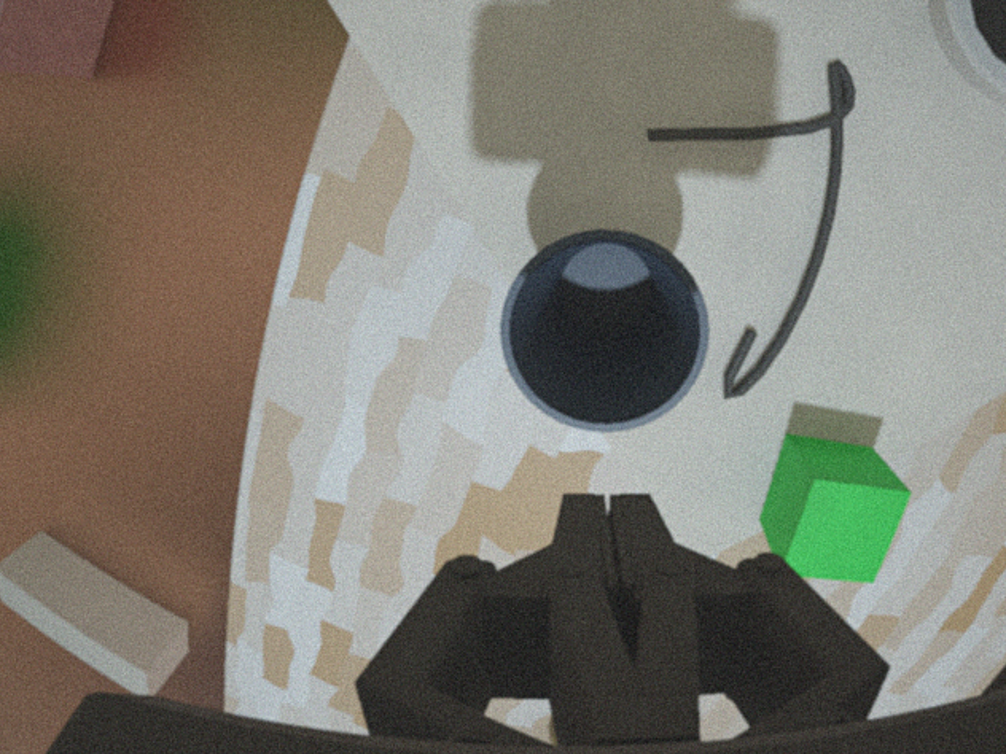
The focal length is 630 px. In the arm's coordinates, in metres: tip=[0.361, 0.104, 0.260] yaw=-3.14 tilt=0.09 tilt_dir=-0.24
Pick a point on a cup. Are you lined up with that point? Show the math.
Cup: at (604, 331)
Going straight down, the gripper lands at: (608, 324)
Gap right in the picture ≈ -0.002 m
Gap up in the picture ≈ -0.004 m
Picture right, in the arm's axes = (cos(yaw), sin(yaw)) = (cos(-3.14), sin(-3.14)) = (-1.000, -0.002)
Picture up, in the arm's axes = (-sin(yaw), cos(yaw)) = (0.002, -1.000)
Move = gap right × picture right + gap up × picture up = -0.002 × (-1.000, -0.002) + (-0.004) × (0.002, -1.000) = (0.002, 0.004) m
Target = tip + move = (0.361, 0.104) + (0.002, 0.004) = (0.363, 0.108) m
Length of the move = √(0.002² + 0.004²) = 0.004 m
Lined up (within 0.02 m)? 0.004 < 0.02, so yes
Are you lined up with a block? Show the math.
Block: at (833, 508)
Going straight down, the gripper lands at: (608, 324)
Gap right in the picture ≈ 0.104 m
Gap up in the picture ≈ -0.067 m
Picture right, in the arm's axes = (cos(yaw), sin(yaw)) = (cos(-3.14), sin(-3.14)) = (-1.000, -0.002)
Picture up, in the arm's axes = (-sin(yaw), cos(yaw)) = (0.002, -1.000)
Move = gap right × picture right + gap up × picture up = 0.104 × (-1.000, -0.002) + (-0.067) × (0.002, -1.000) = (-0.104, 0.067) m
Target = tip + move = (0.361, 0.104) + (-0.104, 0.067) = (0.257, 0.171) m
Length of the move = √((-0.104)² + 0.067²) = 0.124 m
Lined up (within 0.02 m)? 0.124 ≥ 0.02, so no
